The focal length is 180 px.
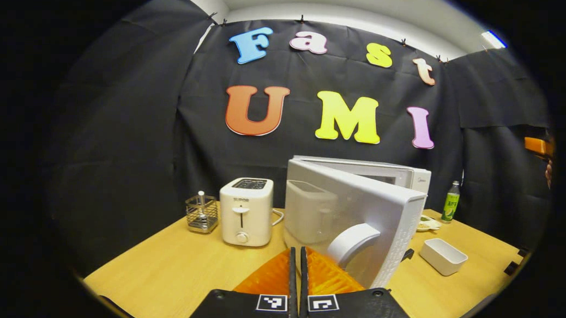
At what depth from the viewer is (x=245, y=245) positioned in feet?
1.211

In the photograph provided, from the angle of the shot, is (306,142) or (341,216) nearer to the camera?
(341,216)

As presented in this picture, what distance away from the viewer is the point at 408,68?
75.6cm

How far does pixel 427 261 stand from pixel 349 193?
353 mm

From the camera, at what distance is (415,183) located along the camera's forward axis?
35.0 centimetres

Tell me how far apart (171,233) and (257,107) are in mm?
693

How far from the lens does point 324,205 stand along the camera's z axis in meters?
0.207

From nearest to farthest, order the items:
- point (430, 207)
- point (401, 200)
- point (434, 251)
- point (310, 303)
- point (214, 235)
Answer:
point (310, 303), point (401, 200), point (434, 251), point (214, 235), point (430, 207)

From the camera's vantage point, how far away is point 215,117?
78.9 centimetres

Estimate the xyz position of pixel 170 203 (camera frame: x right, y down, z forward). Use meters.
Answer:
(-0.576, 0.234, 0.721)

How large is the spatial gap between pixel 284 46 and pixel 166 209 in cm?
115.1

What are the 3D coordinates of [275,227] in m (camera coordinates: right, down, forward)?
(-0.028, 0.234, 0.486)

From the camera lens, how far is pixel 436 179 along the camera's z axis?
0.733 meters

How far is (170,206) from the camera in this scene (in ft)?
2.374

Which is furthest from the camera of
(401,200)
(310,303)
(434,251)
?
(434,251)

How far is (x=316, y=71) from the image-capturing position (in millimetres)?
807

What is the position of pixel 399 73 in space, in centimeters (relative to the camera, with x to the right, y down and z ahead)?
(68.7, -62.5, 77.2)

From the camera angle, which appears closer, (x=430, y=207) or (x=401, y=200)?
(x=401, y=200)

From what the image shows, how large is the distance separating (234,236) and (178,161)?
24.05 inches

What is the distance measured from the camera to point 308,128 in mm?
812

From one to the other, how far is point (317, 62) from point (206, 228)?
38.58 inches

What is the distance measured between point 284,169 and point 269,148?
13.0 centimetres
